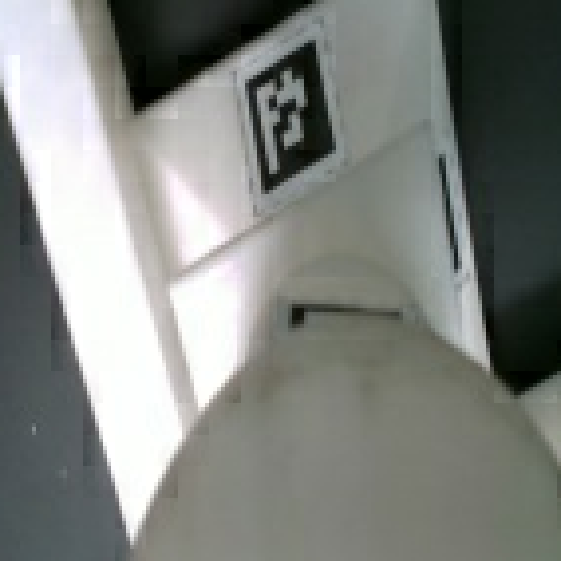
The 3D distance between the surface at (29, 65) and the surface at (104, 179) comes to two centimetres.
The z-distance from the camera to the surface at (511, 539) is eight centimetres.
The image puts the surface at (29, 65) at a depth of sixteen centimetres.
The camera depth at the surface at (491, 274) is twenty centimetres.
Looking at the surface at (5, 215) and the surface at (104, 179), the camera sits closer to the surface at (104, 179).
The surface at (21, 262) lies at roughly twenty centimetres from the camera.
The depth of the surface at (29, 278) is twenty centimetres.
